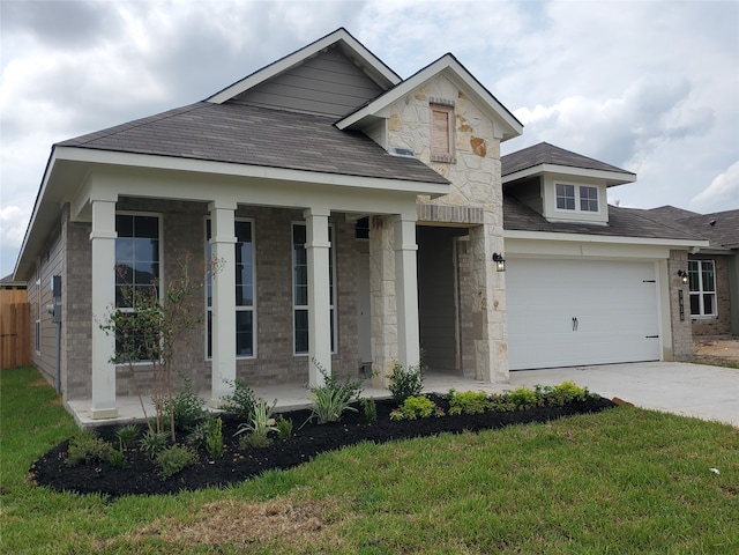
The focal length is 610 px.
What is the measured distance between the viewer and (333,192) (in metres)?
8.65

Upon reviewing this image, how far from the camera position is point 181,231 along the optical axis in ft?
31.3

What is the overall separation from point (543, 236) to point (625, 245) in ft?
8.01

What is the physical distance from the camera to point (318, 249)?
850cm

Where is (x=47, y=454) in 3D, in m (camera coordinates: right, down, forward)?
(-3.17, 1.75, 5.99)

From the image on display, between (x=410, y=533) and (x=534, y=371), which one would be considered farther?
(x=534, y=371)

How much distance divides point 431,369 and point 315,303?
4.85 metres

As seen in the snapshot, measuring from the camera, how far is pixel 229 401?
722 centimetres

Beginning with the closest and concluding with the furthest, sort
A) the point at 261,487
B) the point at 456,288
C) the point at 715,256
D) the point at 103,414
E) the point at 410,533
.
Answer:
the point at 410,533
the point at 261,487
the point at 103,414
the point at 456,288
the point at 715,256

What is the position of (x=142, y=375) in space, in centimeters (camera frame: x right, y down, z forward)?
(-339, 146, 908)

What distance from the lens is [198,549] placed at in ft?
12.6

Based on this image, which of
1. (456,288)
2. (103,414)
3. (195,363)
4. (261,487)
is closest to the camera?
(261,487)

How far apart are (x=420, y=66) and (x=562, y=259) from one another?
16.7ft

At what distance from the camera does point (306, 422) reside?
7.13 m

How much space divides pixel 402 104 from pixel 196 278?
172 inches

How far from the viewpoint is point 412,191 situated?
891cm

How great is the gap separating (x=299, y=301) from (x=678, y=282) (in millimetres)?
8855

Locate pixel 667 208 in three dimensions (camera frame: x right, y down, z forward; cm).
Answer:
(1299, -299, 2642)

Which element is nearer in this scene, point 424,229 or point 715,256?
point 424,229

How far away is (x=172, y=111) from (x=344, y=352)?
16.0 feet

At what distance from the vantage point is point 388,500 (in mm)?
4629

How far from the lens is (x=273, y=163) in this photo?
7.91 meters
